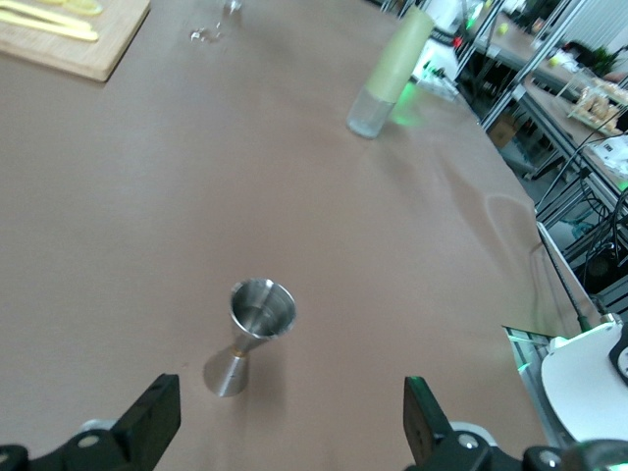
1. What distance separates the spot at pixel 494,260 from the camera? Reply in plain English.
The spot at pixel 494,260 sits 25.6 inches from the camera.
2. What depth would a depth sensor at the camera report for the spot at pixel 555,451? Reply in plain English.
Along the camera's viewing axis, the spot at pixel 555,451 is 3.8 inches out.
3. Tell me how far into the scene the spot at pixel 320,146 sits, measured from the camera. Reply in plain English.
In this image, the depth of the spot at pixel 320,146 is roughly 26.4 inches.
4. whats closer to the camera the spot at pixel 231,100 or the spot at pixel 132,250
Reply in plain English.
Looking at the spot at pixel 231,100 and the spot at pixel 132,250, the camera sits closer to the spot at pixel 132,250.
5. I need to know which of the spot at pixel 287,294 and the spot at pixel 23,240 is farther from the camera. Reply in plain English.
Of the spot at pixel 287,294 and the spot at pixel 23,240, the one with the larger depth is the spot at pixel 23,240.
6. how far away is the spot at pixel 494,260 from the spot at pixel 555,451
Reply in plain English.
Taking depth into account, the spot at pixel 555,451 and the spot at pixel 494,260 are 23.8 inches apart.
